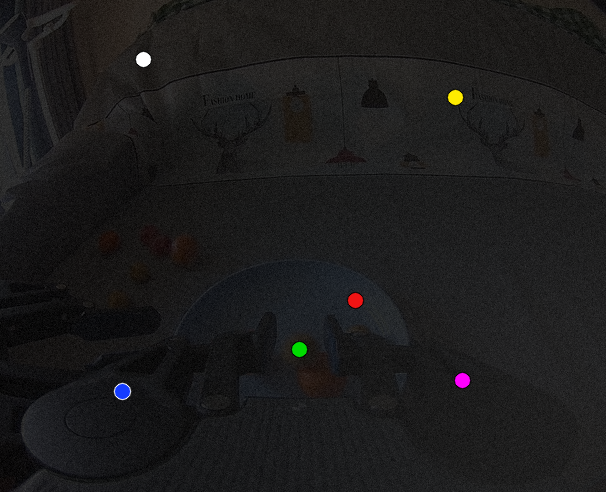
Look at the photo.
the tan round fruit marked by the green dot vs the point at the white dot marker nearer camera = tan round fruit marked by the green dot
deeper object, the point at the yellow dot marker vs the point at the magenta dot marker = point at the yellow dot marker
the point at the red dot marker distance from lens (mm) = 269
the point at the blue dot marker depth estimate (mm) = 53
